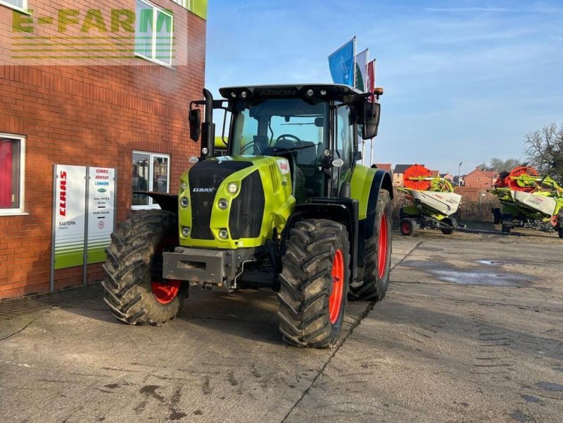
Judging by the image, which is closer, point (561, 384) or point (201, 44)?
point (561, 384)

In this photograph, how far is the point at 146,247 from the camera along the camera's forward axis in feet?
16.3

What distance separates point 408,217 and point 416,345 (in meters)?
14.9

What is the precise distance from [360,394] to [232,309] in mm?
2762

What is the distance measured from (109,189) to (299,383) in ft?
17.6

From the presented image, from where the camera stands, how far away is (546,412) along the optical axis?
11.5ft

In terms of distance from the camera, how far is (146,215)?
5.27 metres

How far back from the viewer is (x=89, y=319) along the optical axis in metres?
5.69

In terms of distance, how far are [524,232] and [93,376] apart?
63.7ft

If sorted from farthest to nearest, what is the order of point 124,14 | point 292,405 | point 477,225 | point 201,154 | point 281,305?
point 477,225 > point 124,14 > point 201,154 > point 281,305 > point 292,405

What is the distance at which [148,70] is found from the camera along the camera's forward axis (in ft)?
29.3

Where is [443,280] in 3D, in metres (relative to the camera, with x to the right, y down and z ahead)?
(2.88, 1.23, 8.93)

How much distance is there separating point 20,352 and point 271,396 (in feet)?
8.07

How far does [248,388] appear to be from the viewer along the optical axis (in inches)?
150

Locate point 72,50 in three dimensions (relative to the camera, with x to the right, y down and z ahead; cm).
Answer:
(-309, -238, 743)

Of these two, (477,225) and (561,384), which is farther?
(477,225)

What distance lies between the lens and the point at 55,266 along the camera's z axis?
7.20 meters

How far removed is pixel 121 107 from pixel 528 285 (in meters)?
7.55

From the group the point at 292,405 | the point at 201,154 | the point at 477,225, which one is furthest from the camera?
the point at 477,225

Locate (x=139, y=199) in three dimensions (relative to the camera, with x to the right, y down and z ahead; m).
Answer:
(-2.53, -0.21, 8.96)

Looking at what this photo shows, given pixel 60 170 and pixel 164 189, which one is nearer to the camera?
pixel 60 170

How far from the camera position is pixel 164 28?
30.9 ft

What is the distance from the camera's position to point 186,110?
989 cm
